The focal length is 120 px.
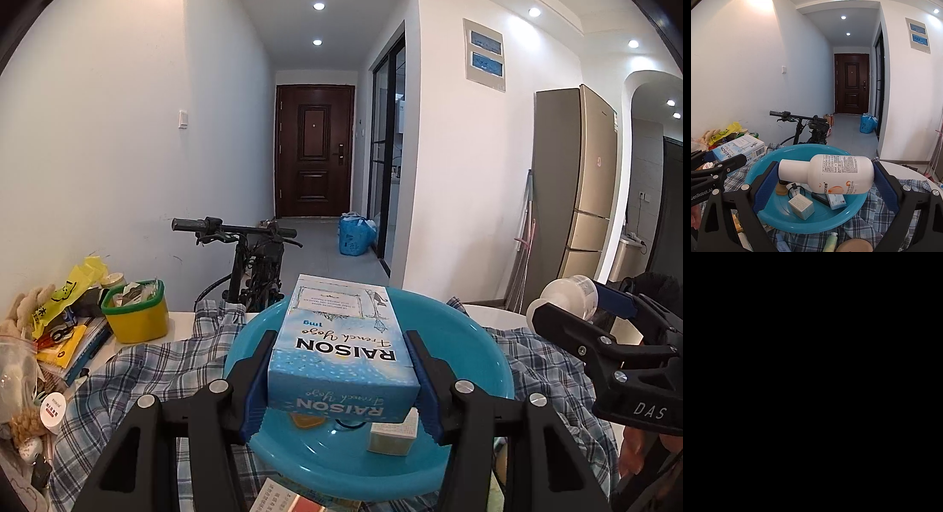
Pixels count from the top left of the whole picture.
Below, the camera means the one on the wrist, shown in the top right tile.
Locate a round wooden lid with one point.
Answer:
(854, 246)

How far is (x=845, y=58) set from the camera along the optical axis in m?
3.521

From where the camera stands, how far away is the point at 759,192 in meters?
0.067

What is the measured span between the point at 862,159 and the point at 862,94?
161.50 inches

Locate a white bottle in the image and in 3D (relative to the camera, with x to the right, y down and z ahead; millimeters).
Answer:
(835,176), at (15, 42, 91)

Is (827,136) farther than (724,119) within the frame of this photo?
Yes

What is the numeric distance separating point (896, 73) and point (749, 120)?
5.411 feet

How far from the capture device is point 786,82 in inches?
55.18

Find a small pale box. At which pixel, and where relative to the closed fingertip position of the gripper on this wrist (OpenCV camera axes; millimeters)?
(801, 206), offset (-50, 154, 112)

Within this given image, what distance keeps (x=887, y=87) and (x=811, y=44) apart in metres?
1.584

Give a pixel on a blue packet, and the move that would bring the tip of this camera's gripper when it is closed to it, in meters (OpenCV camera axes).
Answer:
(837,200), offset (0.042, 0.158, 0.140)

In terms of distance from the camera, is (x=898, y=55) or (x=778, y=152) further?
(x=898, y=55)

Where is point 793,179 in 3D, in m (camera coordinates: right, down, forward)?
(-0.022, 0.049, 0.101)

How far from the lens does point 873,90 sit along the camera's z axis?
291.1 centimetres

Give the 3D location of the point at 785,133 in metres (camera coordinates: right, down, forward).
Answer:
(-0.408, 0.100, 1.515)

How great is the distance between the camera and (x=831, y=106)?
3.819 m

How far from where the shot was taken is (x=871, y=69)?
120.83 inches

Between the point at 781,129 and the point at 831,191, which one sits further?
the point at 781,129

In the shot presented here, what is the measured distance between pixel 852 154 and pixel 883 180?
187.0 cm

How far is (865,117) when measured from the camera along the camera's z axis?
99.16 inches

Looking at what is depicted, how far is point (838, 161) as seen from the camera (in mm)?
100
